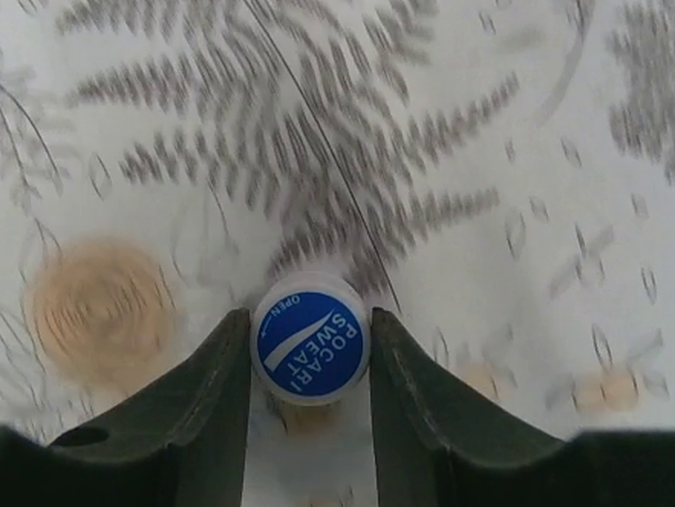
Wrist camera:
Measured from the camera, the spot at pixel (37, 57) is 15 cm away.
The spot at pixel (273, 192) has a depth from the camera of 15 cm.
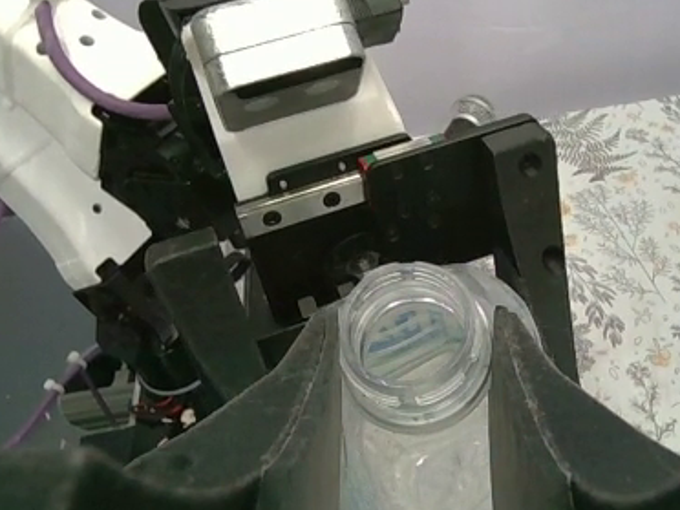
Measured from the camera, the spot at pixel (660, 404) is 51 cm away.
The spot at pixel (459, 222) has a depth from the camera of 24 cm.
